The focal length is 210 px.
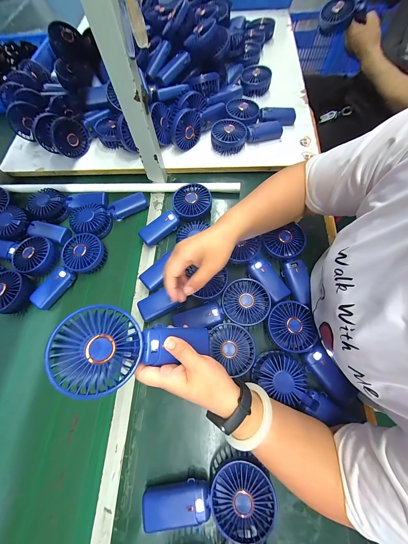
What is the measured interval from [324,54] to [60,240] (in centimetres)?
198.3

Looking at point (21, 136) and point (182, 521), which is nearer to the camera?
point (182, 521)

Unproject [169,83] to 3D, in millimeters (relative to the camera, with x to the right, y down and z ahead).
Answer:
(-88, -484, 550)

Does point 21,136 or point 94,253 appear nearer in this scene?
point 94,253

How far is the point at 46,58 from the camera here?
2.503 ft

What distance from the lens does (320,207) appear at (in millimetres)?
354

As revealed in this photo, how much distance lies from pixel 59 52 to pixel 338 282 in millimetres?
854

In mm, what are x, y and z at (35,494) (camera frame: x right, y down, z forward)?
(-315, 416, 399)

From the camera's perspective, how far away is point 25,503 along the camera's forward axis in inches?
15.20

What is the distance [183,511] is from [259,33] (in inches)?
48.11

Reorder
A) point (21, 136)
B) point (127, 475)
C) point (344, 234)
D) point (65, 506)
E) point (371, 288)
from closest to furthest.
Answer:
point (371, 288)
point (344, 234)
point (127, 475)
point (65, 506)
point (21, 136)

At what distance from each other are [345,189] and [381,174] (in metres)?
0.057

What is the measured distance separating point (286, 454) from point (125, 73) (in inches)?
22.15

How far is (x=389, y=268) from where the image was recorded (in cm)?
22.1

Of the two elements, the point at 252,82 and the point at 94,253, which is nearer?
the point at 94,253

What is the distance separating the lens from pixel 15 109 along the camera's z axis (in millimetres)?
541

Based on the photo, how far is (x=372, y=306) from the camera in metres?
0.231

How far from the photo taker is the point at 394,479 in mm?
203

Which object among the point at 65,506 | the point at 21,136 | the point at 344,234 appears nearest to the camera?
the point at 344,234

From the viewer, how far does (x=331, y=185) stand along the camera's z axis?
310 mm

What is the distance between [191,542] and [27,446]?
0.356 metres

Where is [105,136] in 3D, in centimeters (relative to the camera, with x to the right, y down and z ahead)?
(-24.7, -33.9, 53.4)

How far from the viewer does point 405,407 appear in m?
0.200
